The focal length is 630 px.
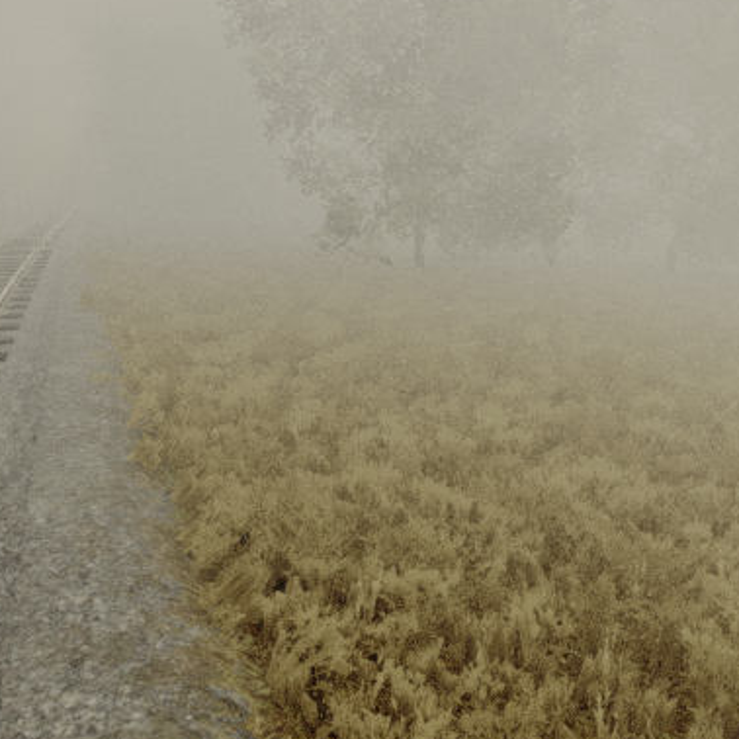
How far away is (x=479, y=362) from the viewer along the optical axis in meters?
11.7

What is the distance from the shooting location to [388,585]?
15.4 ft

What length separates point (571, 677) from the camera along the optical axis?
4219 mm

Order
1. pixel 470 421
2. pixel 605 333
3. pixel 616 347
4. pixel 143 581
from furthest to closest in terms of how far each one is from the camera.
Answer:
pixel 605 333 > pixel 616 347 > pixel 470 421 > pixel 143 581

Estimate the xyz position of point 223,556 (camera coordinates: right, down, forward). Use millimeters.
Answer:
(-1225, 1600, 5189)

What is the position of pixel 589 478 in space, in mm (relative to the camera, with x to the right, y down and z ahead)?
(2451, 1231, 6765)

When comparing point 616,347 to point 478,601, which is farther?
point 616,347

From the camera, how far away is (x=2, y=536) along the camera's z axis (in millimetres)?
4957

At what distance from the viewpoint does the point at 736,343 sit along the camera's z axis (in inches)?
595

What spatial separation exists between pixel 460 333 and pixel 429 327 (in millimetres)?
824

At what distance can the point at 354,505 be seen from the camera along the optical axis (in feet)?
20.9

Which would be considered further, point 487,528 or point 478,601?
point 487,528

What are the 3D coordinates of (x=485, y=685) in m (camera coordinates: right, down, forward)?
(0.78, 2.12, 3.93)

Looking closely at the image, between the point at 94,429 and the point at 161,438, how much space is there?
0.78 metres

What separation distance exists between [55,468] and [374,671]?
405 centimetres

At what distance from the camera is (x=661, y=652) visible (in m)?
4.57

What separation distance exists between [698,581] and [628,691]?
1445mm

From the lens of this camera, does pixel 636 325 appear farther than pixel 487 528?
Yes

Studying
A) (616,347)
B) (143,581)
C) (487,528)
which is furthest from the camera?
(616,347)
